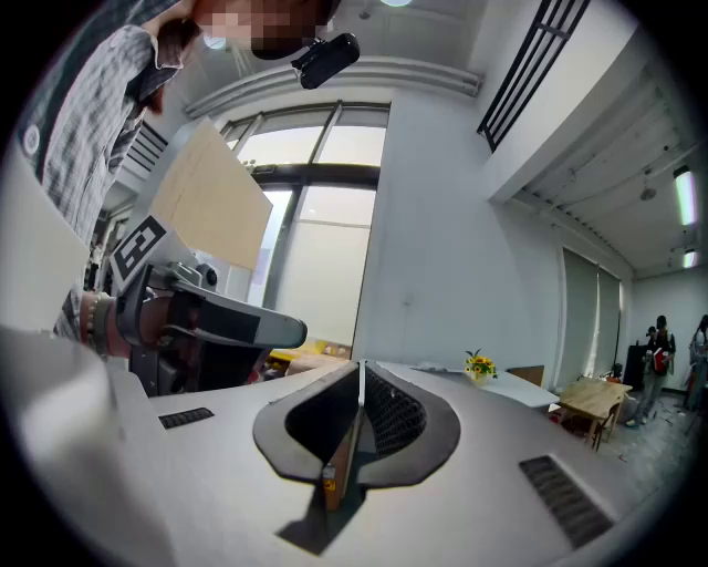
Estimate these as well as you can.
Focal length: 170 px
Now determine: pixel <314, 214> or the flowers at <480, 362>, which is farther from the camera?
pixel <314, 214>
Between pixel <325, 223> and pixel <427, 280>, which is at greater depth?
pixel <325, 223>
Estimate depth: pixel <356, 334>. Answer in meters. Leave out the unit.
1.25
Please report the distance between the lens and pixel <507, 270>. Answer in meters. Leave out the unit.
1.29
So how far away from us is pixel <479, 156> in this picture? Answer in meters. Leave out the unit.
1.49
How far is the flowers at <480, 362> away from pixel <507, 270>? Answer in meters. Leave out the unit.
1.04
